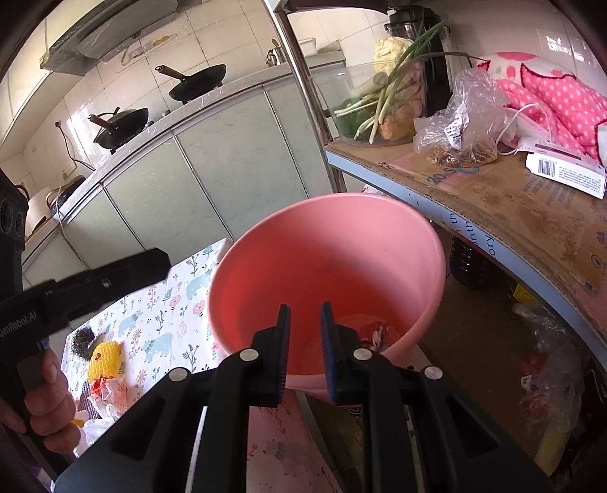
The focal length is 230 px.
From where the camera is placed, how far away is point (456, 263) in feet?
1.74

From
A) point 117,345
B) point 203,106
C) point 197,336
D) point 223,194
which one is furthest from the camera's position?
point 223,194

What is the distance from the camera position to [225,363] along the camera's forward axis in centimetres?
7.2

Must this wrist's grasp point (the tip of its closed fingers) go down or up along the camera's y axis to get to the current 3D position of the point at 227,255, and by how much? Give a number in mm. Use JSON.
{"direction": "up", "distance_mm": 31}

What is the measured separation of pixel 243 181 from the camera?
93.0cm

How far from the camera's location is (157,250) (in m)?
0.11

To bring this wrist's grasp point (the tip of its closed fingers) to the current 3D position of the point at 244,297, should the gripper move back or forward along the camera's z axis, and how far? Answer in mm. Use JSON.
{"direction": "forward", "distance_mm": 128}

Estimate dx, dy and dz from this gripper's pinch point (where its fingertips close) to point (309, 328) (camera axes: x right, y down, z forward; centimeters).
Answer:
(0.7, 8.2, 21.0)

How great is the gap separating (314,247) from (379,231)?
91mm

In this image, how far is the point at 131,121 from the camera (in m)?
0.76

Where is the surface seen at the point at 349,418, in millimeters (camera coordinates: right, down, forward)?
(67, 250, 277)

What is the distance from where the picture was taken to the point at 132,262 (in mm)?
97

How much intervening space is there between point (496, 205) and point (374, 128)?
252 mm

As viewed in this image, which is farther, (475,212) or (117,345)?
(117,345)

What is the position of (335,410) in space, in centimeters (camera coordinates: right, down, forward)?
(4.7, 24.3, 29.2)

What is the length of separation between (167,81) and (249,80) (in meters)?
0.76

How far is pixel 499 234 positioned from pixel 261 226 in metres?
0.26

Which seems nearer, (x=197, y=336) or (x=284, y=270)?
(x=197, y=336)

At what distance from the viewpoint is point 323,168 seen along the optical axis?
1016mm

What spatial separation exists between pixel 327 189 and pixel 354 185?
0.15m

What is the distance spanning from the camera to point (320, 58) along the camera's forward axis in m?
0.73

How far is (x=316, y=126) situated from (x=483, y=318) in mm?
606

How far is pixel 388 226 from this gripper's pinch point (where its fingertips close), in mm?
170

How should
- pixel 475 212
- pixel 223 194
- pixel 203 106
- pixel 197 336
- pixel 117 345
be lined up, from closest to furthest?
1. pixel 475 212
2. pixel 197 336
3. pixel 117 345
4. pixel 203 106
5. pixel 223 194

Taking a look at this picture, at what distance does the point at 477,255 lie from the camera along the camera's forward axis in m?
0.45

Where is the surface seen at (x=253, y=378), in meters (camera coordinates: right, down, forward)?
(-0.018, 0.044, 0.070)

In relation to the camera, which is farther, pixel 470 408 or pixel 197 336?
pixel 197 336
